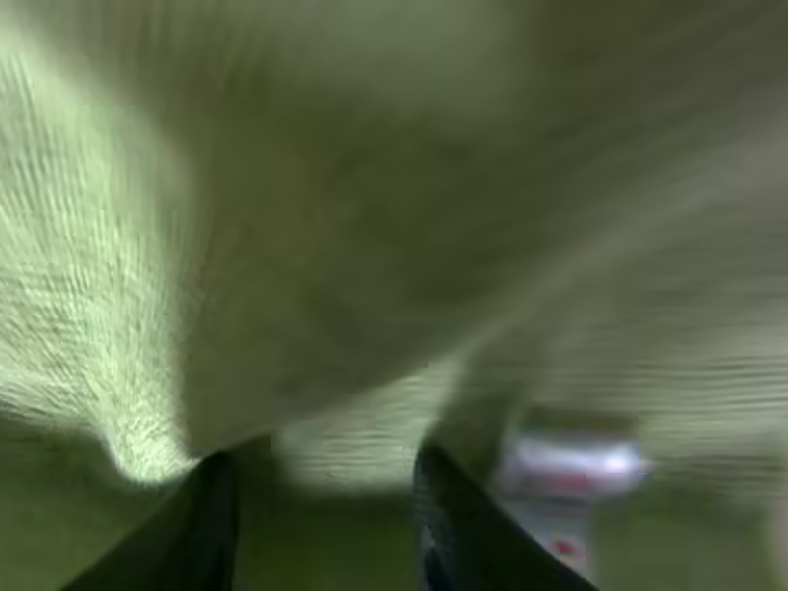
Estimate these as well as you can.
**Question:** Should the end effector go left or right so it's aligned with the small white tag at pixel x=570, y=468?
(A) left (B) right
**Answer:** B

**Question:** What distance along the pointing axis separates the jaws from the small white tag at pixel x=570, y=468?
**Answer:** 0.8cm

